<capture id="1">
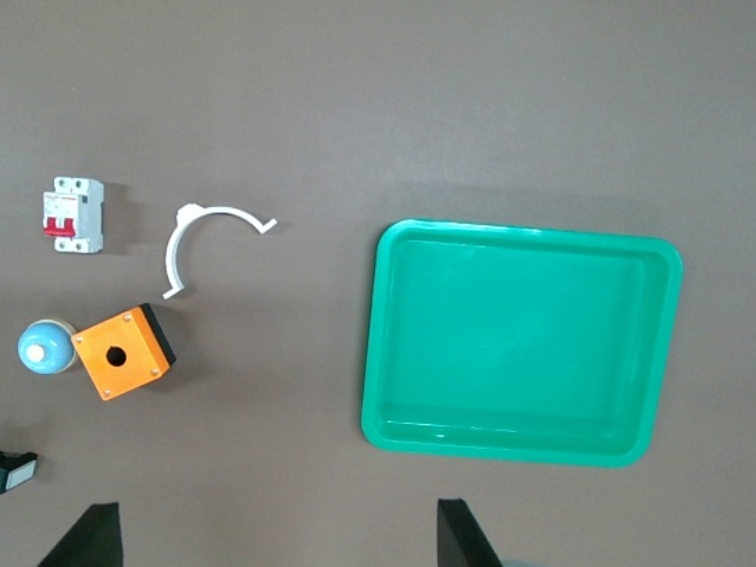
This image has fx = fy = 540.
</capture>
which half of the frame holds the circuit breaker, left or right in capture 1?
Left.

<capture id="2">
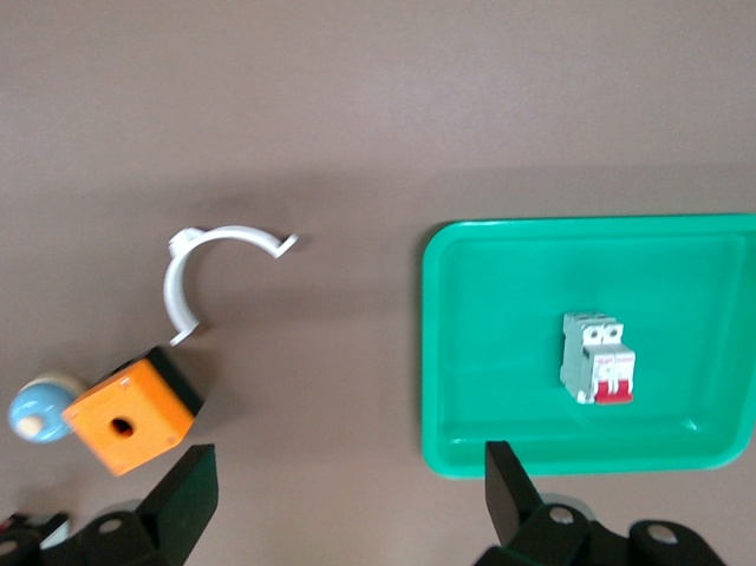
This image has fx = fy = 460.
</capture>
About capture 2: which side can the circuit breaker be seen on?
Right.

